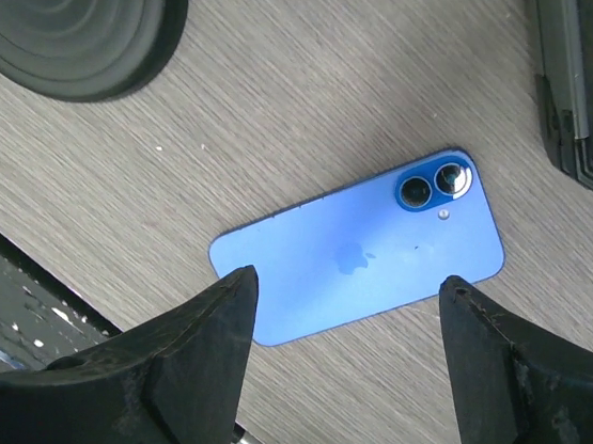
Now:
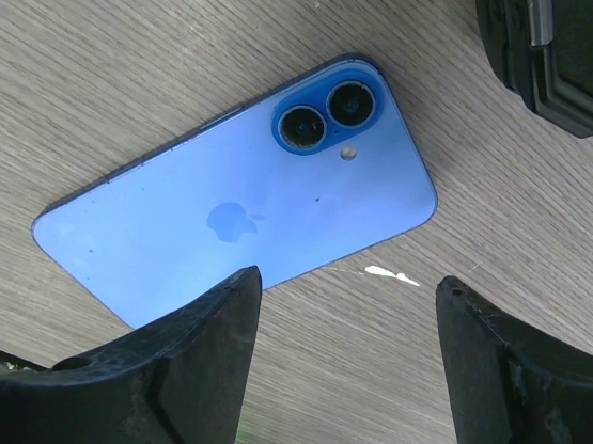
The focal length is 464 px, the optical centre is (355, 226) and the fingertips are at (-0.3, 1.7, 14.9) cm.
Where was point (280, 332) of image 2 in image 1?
[363, 364]
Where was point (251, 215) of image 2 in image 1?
[366, 253]
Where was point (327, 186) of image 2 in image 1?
[425, 237]
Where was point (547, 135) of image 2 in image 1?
[589, 218]
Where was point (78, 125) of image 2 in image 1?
[262, 177]
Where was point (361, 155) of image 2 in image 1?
[452, 217]
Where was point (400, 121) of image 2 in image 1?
[482, 194]
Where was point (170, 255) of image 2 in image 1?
[300, 280]
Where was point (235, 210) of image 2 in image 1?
[356, 249]
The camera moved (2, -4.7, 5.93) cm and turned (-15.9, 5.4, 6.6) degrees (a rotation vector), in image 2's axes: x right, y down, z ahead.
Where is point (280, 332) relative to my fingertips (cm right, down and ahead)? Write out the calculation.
Match in image 1: (363, 364)
Lens distortion: small
Without the rotation = (363, 364) rotated by (15.9, -5.4, -6.6) degrees = (328, 232)
Parallax in y = 232 - 332 = -100 px
Pixels from centre = 232 - 226 = 6 px
Depth = (focal length * move down - pixels from centre * move ahead) / parallax = (464 * (-4.7) - 6 * 5.93) / (-100) = (-2180.8 - 35.58) / (-100) = -2216.38 / (-100) = 22.2 cm
Right of the camera = (x - centre x) * depth / focal length = (280 - 355) * 22.2 / 464 = -3.6 cm
Down from the camera = (y - centre y) * depth / focal length = (332 - 226) * 22.2 / 464 = 5.1 cm
Offset = (right, down, depth) - fingertips = (-3.6, 5.1, 22.2) - (-0.3, 1.7, 14.9) = (-3.3, 3.4, 7.3) cm
Is that point where the fingertips would close? no
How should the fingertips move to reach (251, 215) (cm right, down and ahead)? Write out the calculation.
Match in image 1: (366, 253)
Lens distortion: small
Without the rotation = (366, 253) rotated by (15.9, -5.4, -6.6) degrees = (317, 124)
Parallax in y = 124 - 215 = -91 px
Pixels from centre = 124 - 226 = -102 px
Depth = (focal length * move down - pixels from centre * move ahead) / parallax = (464 * (-4.7) - (-102) * 5.93) / (-91) = (-2180.8 - (-604.86)) / (-91) = -1575.94 / (-91) = 17.3 cm
Right of the camera = (x - centre x) * depth / focal length = (251 - 355) * 17.3 / 464 = -3.9 cm
Down from the camera = (y - centre y) * depth / focal length = (215 - 226) * 17.3 / 464 = -0.4 cm
Offset = (right, down, depth) - fingertips = (-3.9, -0.4, 17.3) - (-0.3, 1.7, 14.9) = (-3.6, -2.1, 2.4) cm
Is that point where the fingertips would close? no
